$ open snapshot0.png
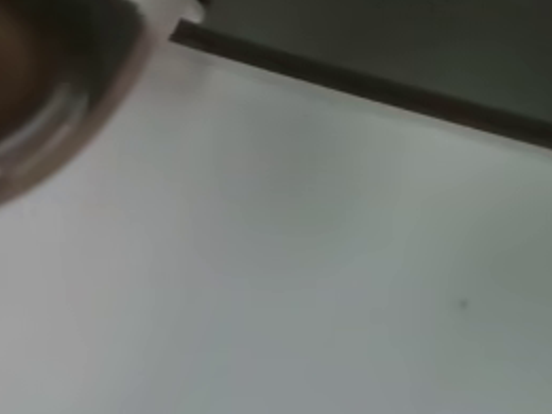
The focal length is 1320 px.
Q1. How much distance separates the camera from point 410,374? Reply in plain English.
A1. The distance between the lens and point 410,374 is 11.5 inches.

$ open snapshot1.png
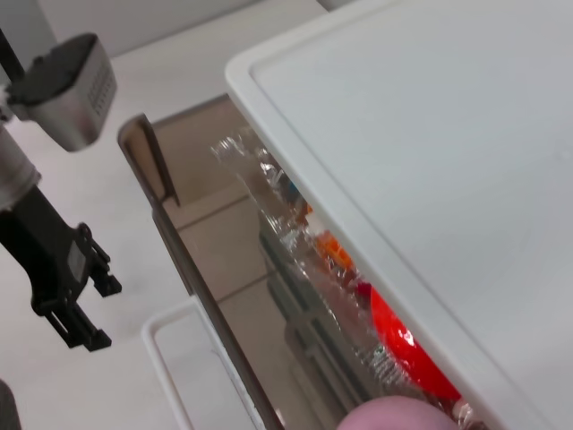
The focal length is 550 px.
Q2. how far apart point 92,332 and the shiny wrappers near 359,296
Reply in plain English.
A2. Straight-line distance, point 92,332 to the shiny wrappers near 359,296: 10.2 inches.

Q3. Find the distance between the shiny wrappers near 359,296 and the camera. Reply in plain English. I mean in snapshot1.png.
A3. The distance from the camera to the shiny wrappers near 359,296 is 11.9 inches.

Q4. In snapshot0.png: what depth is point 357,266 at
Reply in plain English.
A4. Along the camera's viewing axis, point 357,266 is 11.9 inches out.

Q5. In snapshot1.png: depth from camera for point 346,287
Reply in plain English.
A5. The image puts point 346,287 at a depth of 12.1 inches.

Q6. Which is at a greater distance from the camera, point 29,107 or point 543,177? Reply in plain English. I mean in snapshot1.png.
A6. Given point 29,107 and point 543,177, the farther one from the lens is point 29,107.

